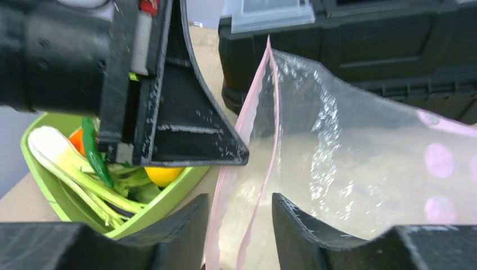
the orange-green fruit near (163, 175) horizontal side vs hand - left
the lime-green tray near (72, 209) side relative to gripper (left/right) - left
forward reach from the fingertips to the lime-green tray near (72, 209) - 122 mm
